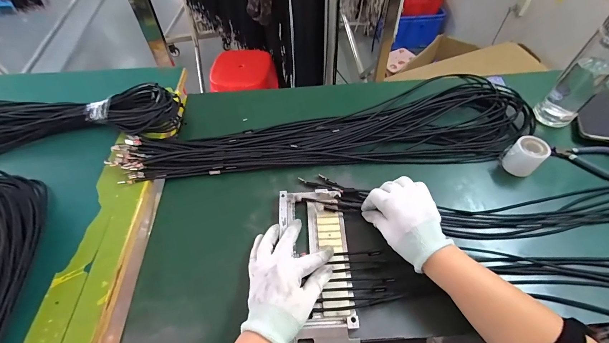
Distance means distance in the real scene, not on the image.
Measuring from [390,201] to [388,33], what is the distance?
2.827 ft

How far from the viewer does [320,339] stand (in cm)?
34.9

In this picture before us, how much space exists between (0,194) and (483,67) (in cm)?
163.7

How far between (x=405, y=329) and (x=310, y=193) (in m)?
0.227

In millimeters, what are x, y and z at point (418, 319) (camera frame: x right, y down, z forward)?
(145, 188, 365)

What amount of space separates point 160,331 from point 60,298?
0.471 feet

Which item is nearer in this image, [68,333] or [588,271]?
[68,333]

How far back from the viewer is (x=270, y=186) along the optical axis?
497 mm

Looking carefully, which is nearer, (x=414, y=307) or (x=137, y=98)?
(x=414, y=307)

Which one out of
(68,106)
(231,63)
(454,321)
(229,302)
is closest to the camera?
(454,321)

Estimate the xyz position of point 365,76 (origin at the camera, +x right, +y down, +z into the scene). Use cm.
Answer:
(30.3, -47.5, 143.1)

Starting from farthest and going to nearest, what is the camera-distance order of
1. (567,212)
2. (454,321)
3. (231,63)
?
(231,63), (567,212), (454,321)

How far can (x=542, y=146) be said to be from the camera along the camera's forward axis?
46.0 cm

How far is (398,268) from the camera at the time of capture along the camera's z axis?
39.0cm

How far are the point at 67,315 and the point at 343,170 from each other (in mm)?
438

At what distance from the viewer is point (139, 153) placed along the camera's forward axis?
491 mm

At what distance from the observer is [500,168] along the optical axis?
0.498m

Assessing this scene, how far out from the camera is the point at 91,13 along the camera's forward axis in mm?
2168

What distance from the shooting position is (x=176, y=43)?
194.4 centimetres

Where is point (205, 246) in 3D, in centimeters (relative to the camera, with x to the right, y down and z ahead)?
(-14.7, 11.1, 42.7)

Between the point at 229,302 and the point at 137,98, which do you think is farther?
the point at 137,98

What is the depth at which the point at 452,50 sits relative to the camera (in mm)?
1556

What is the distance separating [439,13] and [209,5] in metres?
1.401
